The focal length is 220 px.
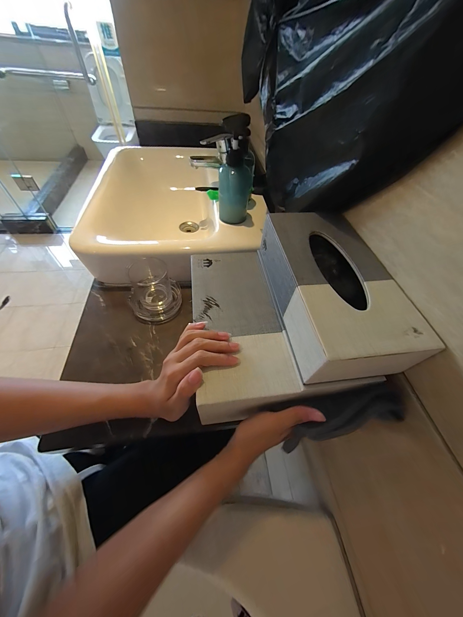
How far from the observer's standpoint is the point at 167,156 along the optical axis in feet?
2.458

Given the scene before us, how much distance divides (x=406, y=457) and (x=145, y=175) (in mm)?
1108

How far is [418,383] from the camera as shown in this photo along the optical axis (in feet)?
0.774

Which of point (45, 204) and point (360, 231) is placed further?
point (45, 204)

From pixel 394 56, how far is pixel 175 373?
0.360m

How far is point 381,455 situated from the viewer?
59.2 centimetres

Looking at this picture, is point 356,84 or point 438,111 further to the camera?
point 356,84

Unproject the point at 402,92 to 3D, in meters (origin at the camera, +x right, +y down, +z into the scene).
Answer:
(0.147, -0.185, 0.187)

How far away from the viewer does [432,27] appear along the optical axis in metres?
0.159

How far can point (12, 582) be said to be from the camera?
0.753 ft

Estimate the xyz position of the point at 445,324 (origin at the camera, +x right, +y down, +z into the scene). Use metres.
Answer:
(0.201, 0.015, 0.204)

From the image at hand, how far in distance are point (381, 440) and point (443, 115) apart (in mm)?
741

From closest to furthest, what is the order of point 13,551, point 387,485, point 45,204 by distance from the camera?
point 13,551
point 387,485
point 45,204

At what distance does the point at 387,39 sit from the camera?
7.68 inches

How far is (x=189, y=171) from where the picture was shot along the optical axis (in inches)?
29.13

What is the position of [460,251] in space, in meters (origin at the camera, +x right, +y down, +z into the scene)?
(0.199, -0.050, 0.189)

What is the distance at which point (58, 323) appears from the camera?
122.7 cm

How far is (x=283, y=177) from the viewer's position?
1.317 feet

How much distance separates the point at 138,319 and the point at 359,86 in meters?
0.464

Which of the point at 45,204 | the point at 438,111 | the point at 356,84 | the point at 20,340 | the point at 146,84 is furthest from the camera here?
the point at 45,204

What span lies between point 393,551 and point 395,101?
0.708m

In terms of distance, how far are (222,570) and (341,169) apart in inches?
25.68

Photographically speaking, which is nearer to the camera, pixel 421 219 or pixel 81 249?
pixel 421 219
